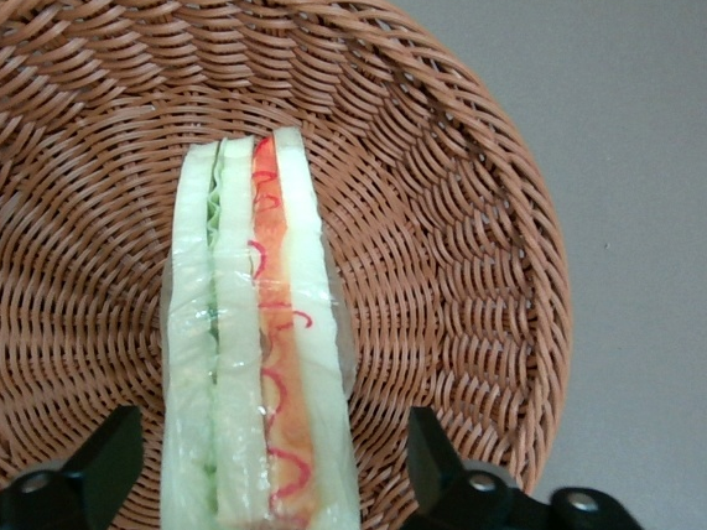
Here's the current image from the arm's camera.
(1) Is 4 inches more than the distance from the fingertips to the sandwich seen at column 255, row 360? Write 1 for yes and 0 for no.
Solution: 1
